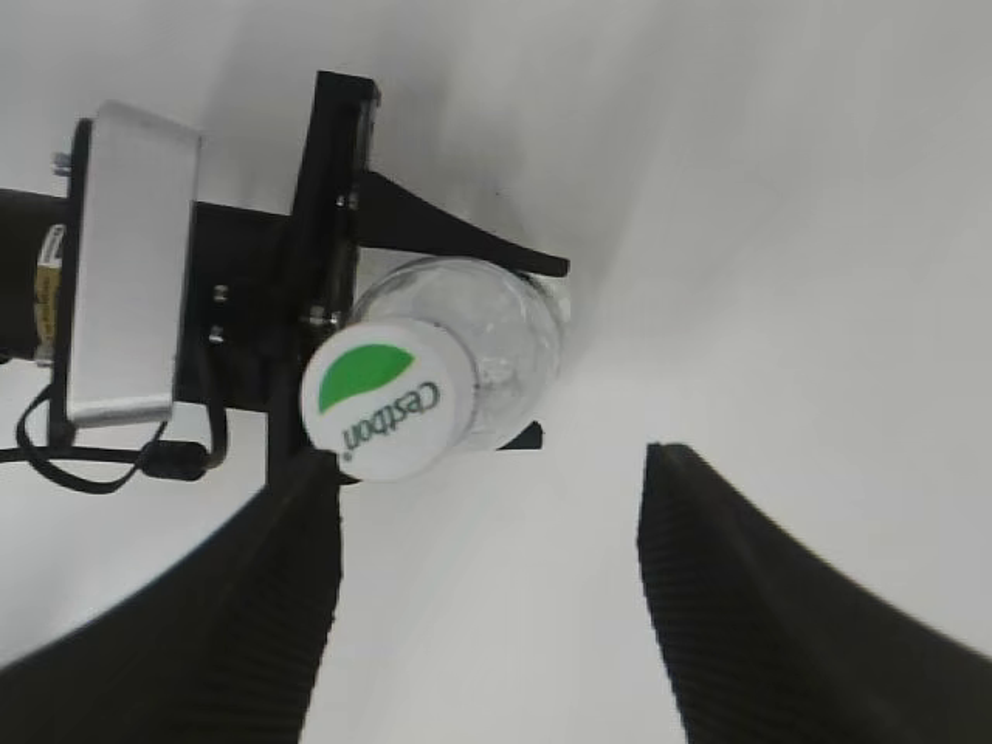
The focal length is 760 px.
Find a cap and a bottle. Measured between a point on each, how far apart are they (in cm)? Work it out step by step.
Cap: pixel (388, 394), depth ≈ 13.4 cm
Bottle: pixel (442, 363), depth ≈ 13.3 cm
Difference in the image plane ≈ 1.1 cm
Depth difference = 13.4 - 13.3 = 0.1 cm
Distance = √(difference in the image plane² + depth difference²) = √(1.1² + 0.1²) = 1.1 cm
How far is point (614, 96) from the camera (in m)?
0.303
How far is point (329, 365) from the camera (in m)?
0.136
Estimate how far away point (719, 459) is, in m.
0.302
